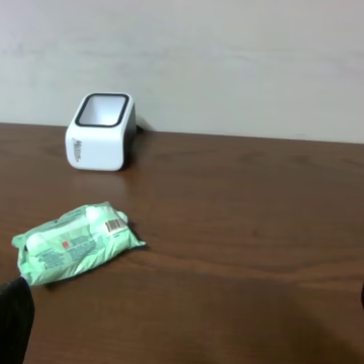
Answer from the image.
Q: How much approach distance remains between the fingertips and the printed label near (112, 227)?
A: 0.21 metres.
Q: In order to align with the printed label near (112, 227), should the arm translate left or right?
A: Left.
